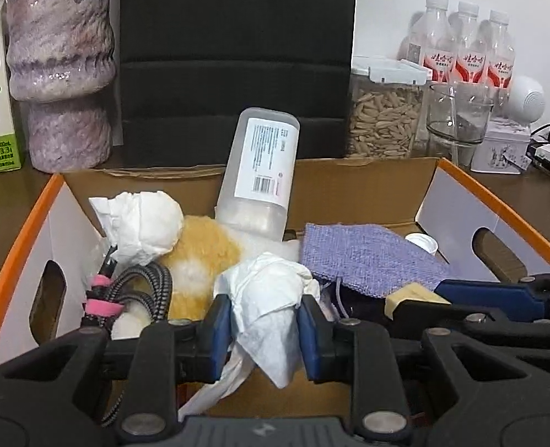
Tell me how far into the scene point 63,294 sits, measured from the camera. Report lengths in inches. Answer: Close to 9.1 inches.
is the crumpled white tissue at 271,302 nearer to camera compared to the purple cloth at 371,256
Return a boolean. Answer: true
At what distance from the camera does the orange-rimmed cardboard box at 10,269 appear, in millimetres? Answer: The depth is 183 millimetres.
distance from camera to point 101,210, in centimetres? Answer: It's roughly 18.2 centimetres from the lens.
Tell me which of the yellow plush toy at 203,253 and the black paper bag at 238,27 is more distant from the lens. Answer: I think the black paper bag.
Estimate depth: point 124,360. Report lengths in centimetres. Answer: I'd estimate 9.1 centimetres.
